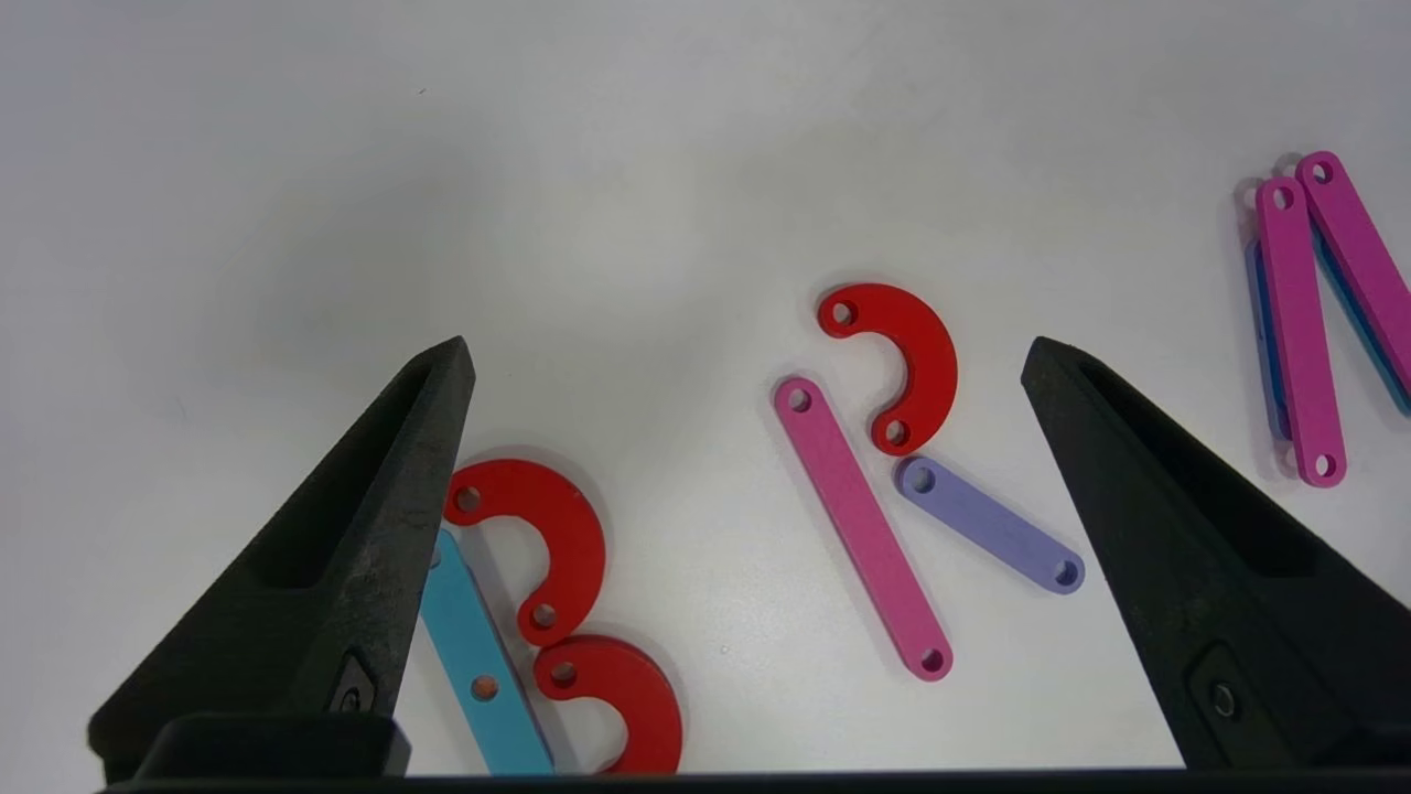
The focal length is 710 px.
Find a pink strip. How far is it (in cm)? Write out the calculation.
Location: (863, 528)
Edge pixels: (787, 379), (939, 680)
Apparent span = sqrt((939 - 787)**2 + (680 - 379)**2) = 337 px
True span ~ 13.3 cm
Distance from the camera = focal length * true span / apparent span = 710 * 13.3 / 337 = 28.0 cm
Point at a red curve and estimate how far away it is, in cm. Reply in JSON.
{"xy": [909, 358], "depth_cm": 27.8}
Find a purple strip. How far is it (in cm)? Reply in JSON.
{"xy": [988, 523], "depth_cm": 28.0}
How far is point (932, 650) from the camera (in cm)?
27.8
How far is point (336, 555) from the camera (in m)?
0.08
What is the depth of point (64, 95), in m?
0.25
